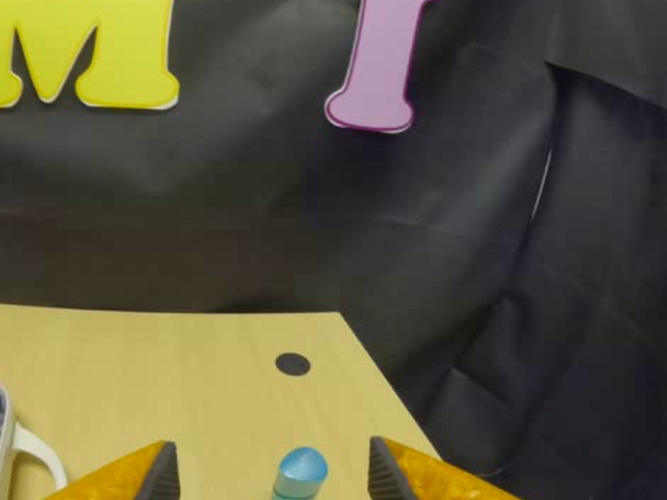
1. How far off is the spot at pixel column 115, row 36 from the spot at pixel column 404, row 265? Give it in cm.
66.0 cm.
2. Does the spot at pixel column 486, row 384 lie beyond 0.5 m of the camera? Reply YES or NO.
YES.
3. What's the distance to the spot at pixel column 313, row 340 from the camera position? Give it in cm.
77.5 cm.
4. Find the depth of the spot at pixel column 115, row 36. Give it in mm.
531 mm.
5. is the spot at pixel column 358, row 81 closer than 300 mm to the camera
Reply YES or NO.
NO.
